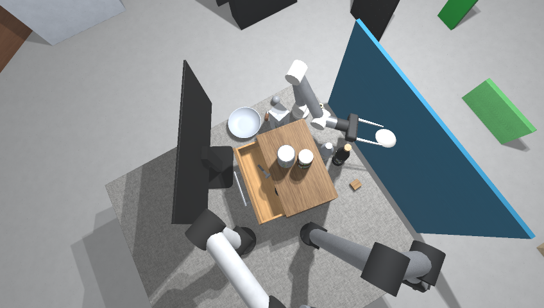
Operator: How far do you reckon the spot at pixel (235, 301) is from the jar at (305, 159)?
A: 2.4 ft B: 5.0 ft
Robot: A
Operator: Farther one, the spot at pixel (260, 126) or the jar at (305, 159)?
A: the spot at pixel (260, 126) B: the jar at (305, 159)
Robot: A
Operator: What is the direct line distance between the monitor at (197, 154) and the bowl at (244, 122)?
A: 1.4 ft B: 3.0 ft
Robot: A
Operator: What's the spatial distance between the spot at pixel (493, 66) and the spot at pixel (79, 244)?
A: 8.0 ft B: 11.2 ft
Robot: B
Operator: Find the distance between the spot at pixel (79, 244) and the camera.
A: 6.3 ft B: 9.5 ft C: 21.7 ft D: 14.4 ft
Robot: A
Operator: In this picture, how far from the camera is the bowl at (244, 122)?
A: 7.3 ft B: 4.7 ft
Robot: B
